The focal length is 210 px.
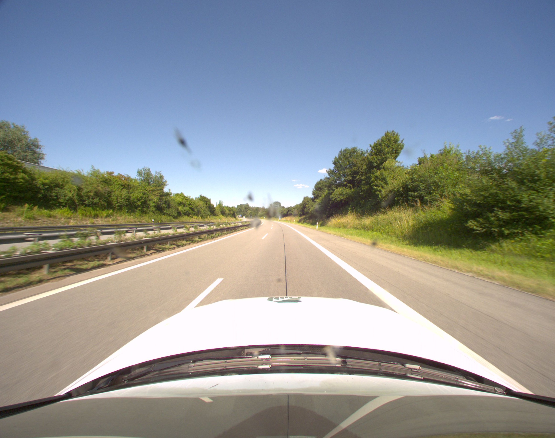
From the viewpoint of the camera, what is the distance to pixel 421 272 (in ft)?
18.4

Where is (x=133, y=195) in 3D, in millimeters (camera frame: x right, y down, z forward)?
(-24194, -3613, 34078)

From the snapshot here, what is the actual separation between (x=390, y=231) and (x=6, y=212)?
3274 centimetres

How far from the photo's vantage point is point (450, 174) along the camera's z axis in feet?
54.9

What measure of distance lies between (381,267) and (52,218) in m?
29.8

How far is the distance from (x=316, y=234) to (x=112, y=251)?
15644 millimetres

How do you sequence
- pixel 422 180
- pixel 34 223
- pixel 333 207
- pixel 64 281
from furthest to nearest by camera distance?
1. pixel 333 207
2. pixel 34 223
3. pixel 422 180
4. pixel 64 281

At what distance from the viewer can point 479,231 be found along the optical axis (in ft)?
31.8

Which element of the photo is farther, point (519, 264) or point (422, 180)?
point (422, 180)

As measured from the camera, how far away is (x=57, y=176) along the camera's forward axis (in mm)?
23303

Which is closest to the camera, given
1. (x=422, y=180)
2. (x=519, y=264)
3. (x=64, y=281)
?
(x=64, y=281)

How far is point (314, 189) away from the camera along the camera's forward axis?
2515 inches

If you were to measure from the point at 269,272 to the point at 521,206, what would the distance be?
10.2 metres

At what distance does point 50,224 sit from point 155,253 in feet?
62.1

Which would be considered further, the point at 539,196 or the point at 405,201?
the point at 405,201

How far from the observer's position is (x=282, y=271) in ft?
20.0

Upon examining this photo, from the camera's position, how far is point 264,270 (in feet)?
20.4

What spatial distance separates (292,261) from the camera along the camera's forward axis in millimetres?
7659

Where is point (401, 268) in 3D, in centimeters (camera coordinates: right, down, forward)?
(348, 146, 604)

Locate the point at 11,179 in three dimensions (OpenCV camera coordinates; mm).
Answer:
(-23866, -3392, 18394)

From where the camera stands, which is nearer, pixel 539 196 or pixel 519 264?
pixel 519 264

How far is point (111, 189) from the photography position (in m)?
30.2

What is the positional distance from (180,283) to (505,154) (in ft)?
41.9
